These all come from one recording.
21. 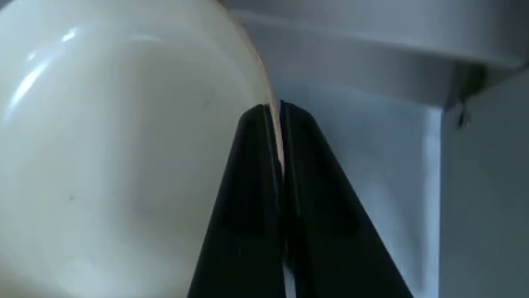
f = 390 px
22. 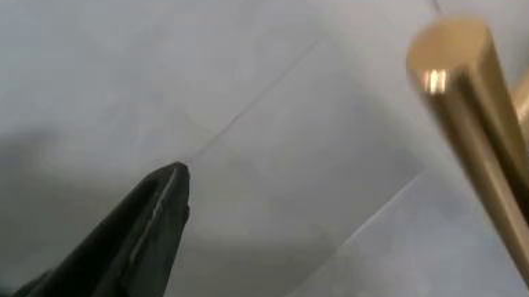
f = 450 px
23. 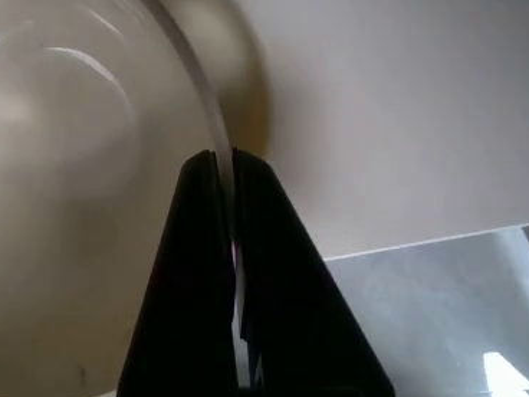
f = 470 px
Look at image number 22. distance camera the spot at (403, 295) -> approximately 30.0 inches
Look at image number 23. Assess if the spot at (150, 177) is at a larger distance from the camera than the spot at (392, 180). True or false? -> false
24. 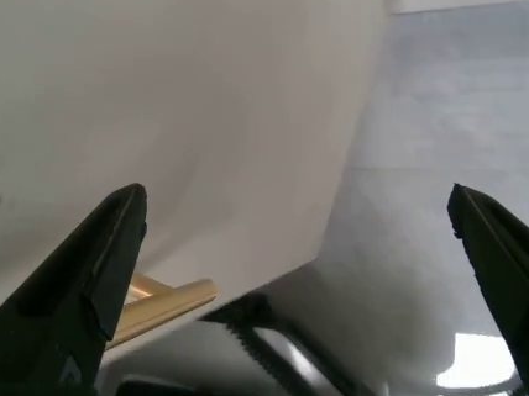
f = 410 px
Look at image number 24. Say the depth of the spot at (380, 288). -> approximately 27.3 inches
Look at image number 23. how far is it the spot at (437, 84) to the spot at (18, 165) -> approximately 6.7 inches
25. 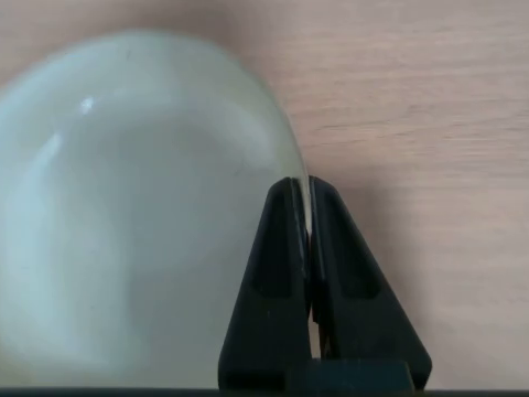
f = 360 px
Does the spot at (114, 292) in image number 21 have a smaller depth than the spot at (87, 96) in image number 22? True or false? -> true
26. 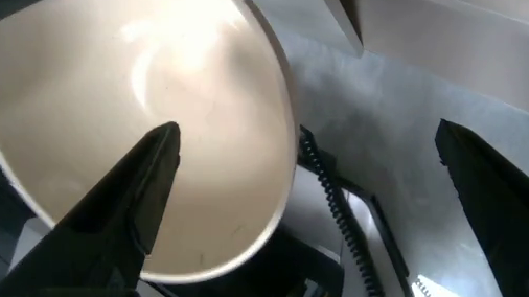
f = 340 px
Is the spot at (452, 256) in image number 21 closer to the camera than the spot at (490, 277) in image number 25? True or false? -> false
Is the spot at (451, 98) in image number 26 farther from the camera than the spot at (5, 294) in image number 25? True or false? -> true
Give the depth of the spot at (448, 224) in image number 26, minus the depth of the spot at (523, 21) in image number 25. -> 19.0 inches
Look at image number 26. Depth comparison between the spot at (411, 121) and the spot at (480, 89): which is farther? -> the spot at (411, 121)
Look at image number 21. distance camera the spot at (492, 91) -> approximately 20.4 inches
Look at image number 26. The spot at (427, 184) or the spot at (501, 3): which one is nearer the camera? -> the spot at (501, 3)
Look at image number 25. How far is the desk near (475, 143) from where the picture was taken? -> approximately 5.1 inches
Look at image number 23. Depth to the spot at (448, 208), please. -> approximately 8.0 inches
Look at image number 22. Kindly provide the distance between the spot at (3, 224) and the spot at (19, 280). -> approximately 4.4 inches
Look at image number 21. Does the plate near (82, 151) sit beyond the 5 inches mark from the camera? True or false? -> true
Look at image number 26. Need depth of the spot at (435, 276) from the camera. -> approximately 25.5 inches
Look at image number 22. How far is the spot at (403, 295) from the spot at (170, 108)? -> approximately 19.8 inches
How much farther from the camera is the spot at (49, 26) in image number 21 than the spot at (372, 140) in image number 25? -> 1.2 inches
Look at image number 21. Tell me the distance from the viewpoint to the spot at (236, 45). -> approximately 5.5 inches
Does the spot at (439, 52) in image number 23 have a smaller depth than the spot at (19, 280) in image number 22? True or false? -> true
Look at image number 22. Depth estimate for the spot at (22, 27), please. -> approximately 19.6 inches
